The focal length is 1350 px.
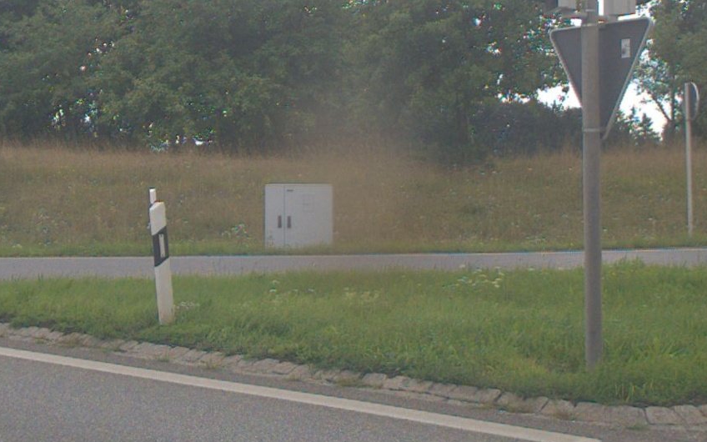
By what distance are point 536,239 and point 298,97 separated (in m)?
18.9

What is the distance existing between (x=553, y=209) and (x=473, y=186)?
6.63 feet

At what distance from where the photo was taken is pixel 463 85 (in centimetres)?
3095

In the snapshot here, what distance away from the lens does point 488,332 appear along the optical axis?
9.91 metres

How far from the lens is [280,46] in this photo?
37483mm

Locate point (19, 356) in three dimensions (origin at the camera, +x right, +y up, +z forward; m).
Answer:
(-2.56, -1.00, 10.21)

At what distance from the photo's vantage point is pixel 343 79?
37.8 m

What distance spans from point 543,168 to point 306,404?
23.3m

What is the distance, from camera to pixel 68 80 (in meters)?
42.5

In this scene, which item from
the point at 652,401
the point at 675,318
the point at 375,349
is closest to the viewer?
the point at 652,401

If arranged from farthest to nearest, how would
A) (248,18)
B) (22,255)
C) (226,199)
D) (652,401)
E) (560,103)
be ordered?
(248,18) > (560,103) > (226,199) > (22,255) > (652,401)

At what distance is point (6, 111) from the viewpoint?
139 feet

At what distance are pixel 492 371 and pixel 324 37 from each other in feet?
97.0

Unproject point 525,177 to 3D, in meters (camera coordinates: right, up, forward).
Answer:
(3.75, 0.92, 30.22)

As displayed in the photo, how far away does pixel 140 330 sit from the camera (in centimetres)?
1083

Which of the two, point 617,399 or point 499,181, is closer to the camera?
point 617,399

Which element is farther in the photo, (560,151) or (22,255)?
(560,151)

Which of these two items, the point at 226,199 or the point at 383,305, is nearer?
the point at 383,305

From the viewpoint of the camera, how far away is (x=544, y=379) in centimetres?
851

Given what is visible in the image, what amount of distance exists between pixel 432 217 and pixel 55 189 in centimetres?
890

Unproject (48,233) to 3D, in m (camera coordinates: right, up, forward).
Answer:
(-6.26, -0.28, 27.33)

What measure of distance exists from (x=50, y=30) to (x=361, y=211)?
64.5 feet

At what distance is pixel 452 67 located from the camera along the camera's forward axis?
31778 millimetres
